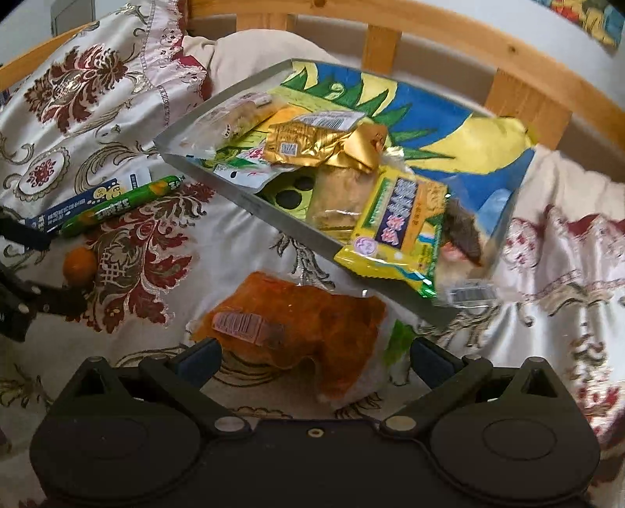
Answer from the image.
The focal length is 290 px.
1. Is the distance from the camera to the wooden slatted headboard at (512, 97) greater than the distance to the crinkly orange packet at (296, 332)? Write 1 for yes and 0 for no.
1
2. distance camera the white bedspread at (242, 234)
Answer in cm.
It's roughly 22.8 centimeters from the lens.
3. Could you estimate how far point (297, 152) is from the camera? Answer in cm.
That's 22.0 centimeters.
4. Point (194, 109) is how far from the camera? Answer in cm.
Close to 29.9 centimeters.
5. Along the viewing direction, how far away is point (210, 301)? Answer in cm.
18.7 centimeters or so.
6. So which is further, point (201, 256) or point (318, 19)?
Point (318, 19).
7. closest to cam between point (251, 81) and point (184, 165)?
Point (184, 165), I think.
